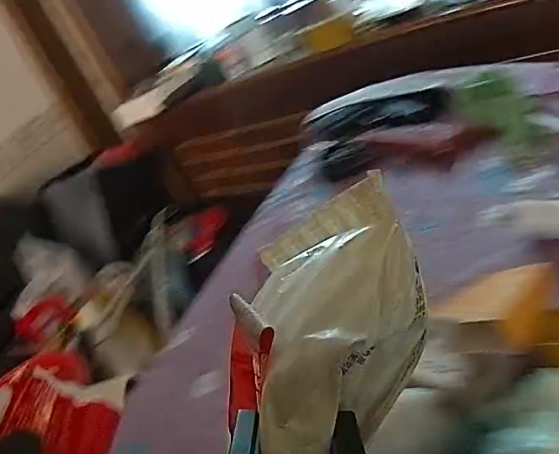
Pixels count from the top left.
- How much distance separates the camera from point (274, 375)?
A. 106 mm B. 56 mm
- A.
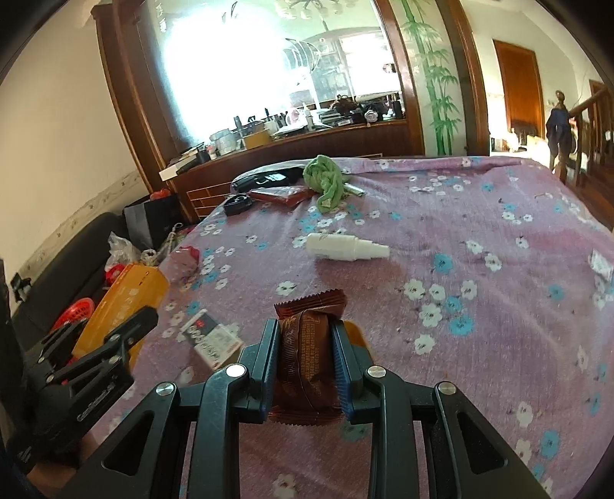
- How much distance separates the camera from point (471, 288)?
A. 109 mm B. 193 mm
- B.
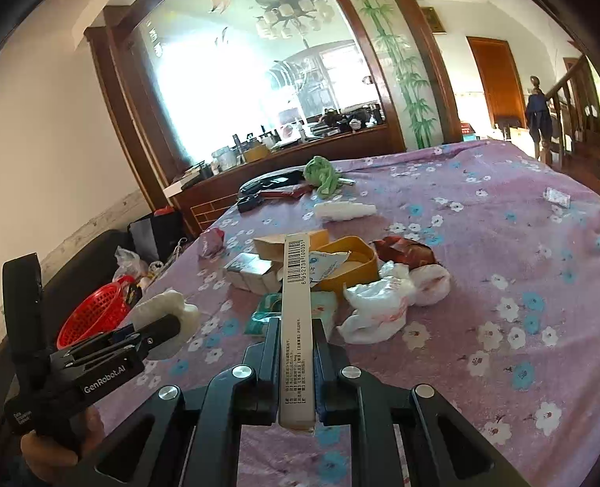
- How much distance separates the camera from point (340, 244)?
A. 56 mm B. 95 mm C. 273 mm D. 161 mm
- C.
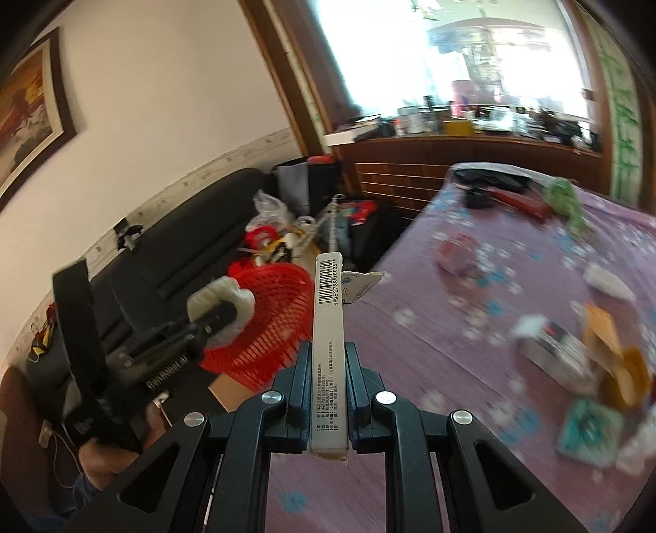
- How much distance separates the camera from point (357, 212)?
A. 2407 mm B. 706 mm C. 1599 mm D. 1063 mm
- D.
